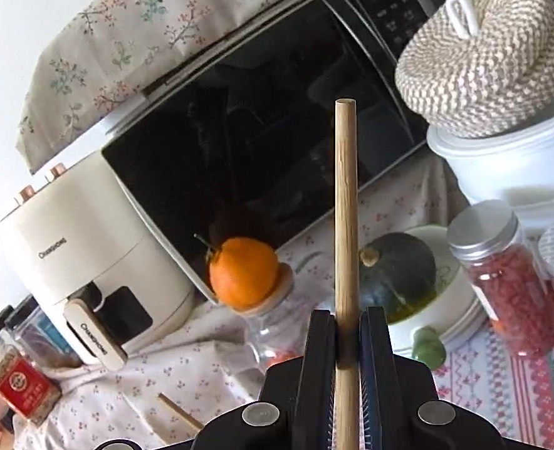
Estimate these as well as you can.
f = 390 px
### What depth would a depth sensor at the camera report for point x=470, y=72?
~31.4 cm

### In terms of distance to the camera, which is greater: point x=77, y=82 or point x=125, y=305?
point x=125, y=305

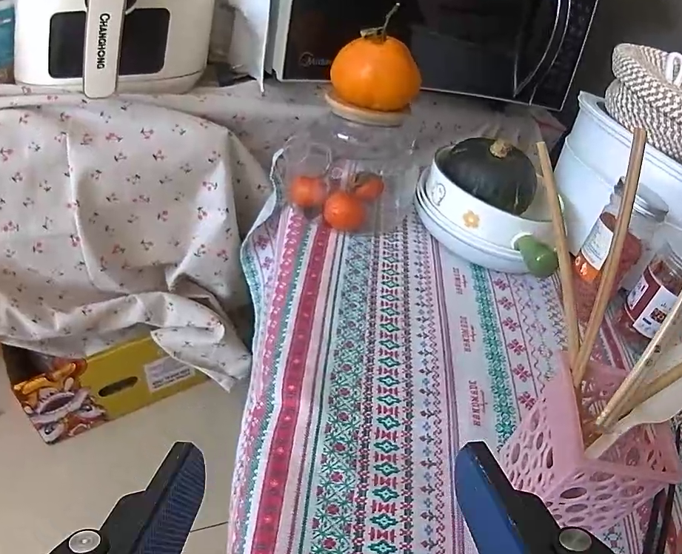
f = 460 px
### What depth would a depth sensor at the camera report for point x=126, y=122?
~41.9 cm

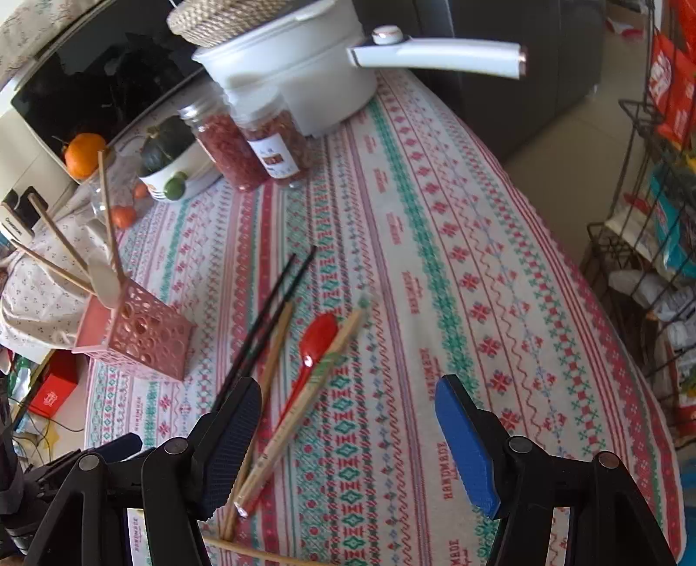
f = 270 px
### What depth would a depth sensor at the camera report for point x=196, y=238?
~39.1 cm

